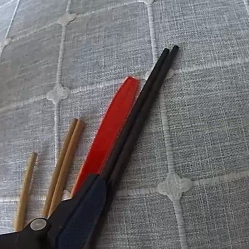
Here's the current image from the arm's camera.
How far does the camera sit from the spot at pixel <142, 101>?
0.14m
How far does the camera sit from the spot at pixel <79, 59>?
0.17m
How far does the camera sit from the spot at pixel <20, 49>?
0.19m
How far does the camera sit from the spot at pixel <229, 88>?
0.13m
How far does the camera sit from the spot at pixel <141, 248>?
0.11m
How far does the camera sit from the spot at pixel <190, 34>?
0.14m
